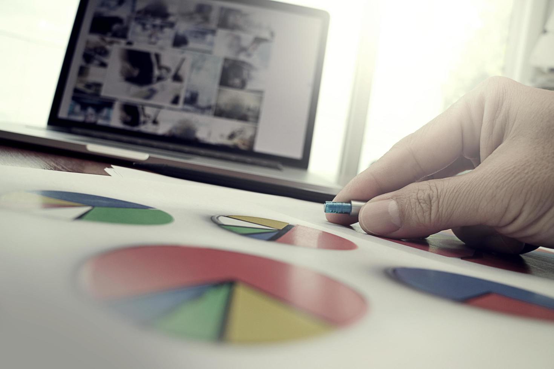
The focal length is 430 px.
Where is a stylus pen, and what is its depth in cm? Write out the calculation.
Position in the image: (343, 207)
Opposite edges: (323, 207), (364, 204)
Span in the image = √((364 - 323)² + (207 - 204)²) = 41 px
True span ≈ 2.1 cm
Distance = focal length · true span / span in the image = 430 · 2.1 / 41 = 22.0 cm
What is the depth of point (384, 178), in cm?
24.9
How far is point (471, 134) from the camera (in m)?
0.236
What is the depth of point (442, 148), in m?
0.238
